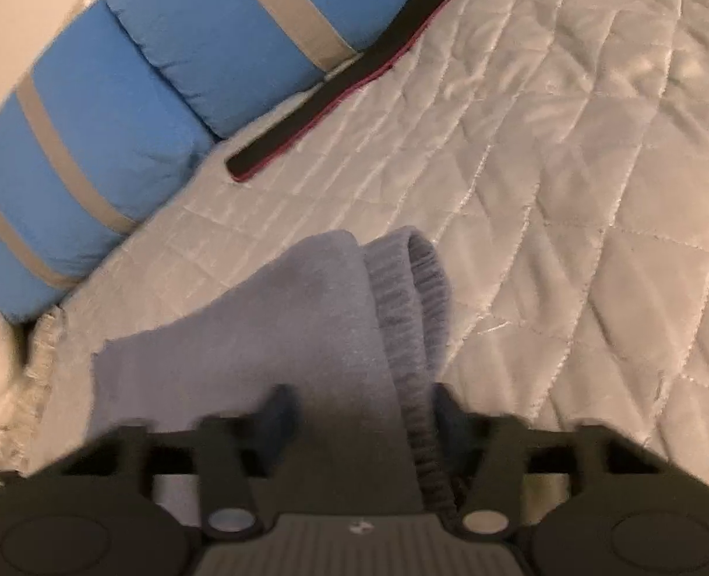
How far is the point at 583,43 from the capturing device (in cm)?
20.9

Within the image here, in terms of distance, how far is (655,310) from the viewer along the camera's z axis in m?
0.12

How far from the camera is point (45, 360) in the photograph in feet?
2.01

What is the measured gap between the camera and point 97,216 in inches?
22.14

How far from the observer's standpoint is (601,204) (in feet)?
0.51

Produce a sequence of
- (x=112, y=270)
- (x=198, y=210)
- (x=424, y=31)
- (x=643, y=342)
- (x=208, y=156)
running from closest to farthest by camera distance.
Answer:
1. (x=643, y=342)
2. (x=424, y=31)
3. (x=198, y=210)
4. (x=208, y=156)
5. (x=112, y=270)

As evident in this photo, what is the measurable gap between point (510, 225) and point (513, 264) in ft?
0.07

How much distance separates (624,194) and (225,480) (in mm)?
171

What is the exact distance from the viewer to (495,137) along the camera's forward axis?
0.730 feet

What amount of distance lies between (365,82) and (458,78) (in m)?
0.12

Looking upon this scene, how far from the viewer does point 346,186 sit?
304 millimetres

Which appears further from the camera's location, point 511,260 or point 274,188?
point 274,188

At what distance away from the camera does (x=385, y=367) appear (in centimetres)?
13.0

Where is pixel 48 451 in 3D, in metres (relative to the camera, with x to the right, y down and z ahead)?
(-0.405, 0.215, 0.437)

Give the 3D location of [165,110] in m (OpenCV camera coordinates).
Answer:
(-0.241, -0.227, 0.483)

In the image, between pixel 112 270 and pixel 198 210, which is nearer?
pixel 198 210

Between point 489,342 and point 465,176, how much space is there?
0.10 m

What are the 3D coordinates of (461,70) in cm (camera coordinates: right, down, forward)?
(7.7, -15.8, 28.0)

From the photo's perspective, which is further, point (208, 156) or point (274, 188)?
point (208, 156)

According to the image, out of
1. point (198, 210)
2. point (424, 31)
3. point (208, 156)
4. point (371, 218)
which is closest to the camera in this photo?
point (371, 218)

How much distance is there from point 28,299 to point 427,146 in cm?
76.5

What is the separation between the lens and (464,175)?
0.743 ft

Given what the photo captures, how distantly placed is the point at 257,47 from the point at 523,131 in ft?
1.09
